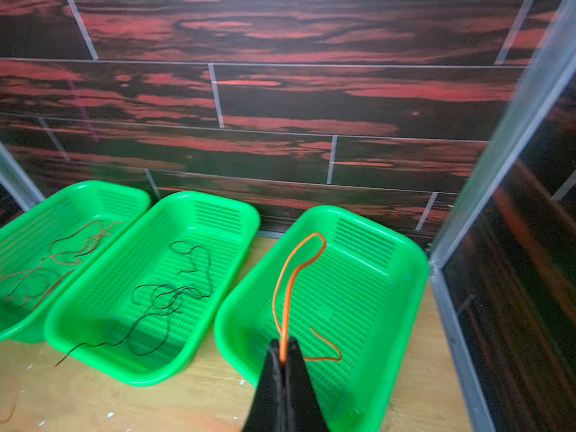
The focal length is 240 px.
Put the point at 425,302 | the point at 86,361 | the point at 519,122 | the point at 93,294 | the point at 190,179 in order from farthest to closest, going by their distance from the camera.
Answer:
the point at 190,179 → the point at 425,302 → the point at 93,294 → the point at 519,122 → the point at 86,361

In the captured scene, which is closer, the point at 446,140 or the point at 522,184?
the point at 522,184

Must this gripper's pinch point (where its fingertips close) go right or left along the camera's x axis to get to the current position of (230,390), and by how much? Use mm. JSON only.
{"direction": "left", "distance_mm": 91}

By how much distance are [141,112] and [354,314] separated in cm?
58.3

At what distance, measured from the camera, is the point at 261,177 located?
55.3 centimetres

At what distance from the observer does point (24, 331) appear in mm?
390

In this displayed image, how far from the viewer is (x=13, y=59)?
466mm

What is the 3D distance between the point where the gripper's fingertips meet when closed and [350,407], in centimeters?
36.4

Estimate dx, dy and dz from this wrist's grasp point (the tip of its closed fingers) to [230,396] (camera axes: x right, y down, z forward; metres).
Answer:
(-0.090, 0.226, 0.299)

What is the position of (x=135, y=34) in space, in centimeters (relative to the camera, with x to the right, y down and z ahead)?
(-25.9, -28.9, 40.0)

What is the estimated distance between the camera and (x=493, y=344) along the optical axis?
421 mm

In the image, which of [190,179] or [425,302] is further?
[190,179]

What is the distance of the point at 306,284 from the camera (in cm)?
53.1

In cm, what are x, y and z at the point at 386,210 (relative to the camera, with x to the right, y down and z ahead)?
(22.8, -1.4, 56.6)

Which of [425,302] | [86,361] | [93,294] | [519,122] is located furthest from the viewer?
[425,302]

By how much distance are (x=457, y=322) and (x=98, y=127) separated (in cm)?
87.9

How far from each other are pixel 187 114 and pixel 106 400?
492 mm

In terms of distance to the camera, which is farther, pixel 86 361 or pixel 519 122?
pixel 519 122

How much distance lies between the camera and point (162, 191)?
2.092ft

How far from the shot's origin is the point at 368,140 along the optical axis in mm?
464

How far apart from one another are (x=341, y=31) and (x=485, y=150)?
325 mm

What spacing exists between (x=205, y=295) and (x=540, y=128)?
638mm

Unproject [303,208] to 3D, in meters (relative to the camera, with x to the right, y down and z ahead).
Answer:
(0.039, -0.019, 0.596)

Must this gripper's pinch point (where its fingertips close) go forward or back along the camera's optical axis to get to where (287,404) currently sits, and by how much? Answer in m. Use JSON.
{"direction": "back", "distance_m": 0.029}

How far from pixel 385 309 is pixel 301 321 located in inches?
6.60

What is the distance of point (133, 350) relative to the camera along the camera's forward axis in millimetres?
435

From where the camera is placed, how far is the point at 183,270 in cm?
55.6
